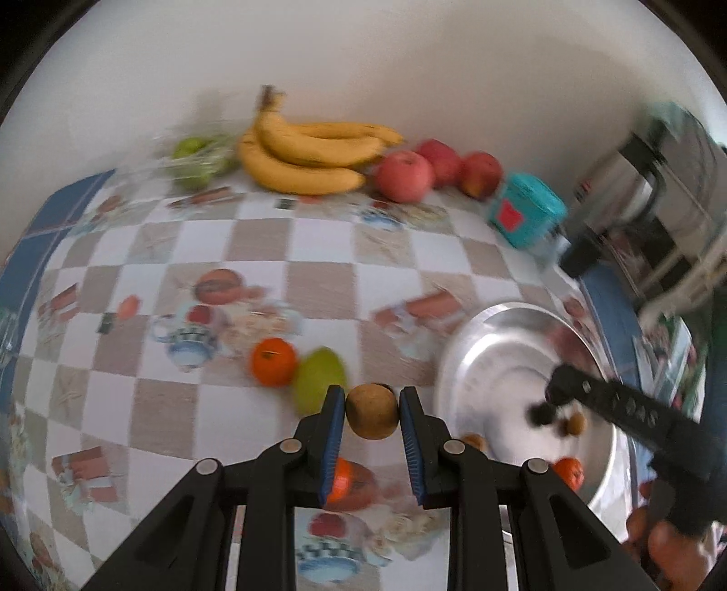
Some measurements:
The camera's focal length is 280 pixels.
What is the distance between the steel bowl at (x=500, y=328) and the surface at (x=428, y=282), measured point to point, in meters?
It comes to 0.087 meters.

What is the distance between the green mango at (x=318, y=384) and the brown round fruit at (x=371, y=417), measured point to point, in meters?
It comes to 0.073 meters.

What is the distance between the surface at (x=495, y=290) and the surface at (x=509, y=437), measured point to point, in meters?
It comes to 0.163 meters.

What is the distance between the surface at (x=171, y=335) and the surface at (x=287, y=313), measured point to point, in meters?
It comes to 0.110 meters.

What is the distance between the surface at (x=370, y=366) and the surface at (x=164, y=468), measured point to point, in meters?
It comes to 0.192 meters.

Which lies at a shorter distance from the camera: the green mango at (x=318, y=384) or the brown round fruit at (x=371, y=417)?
Closer: the brown round fruit

